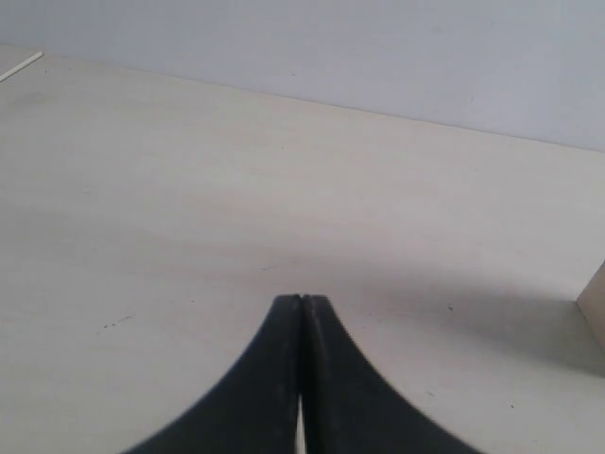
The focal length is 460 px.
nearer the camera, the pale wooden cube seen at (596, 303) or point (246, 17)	pale wooden cube seen at (596, 303)
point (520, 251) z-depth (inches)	18.1
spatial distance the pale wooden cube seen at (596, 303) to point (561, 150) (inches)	13.8
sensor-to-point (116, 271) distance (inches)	14.0
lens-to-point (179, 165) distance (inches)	19.2
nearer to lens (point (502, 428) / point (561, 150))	point (502, 428)
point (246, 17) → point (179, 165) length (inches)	9.7
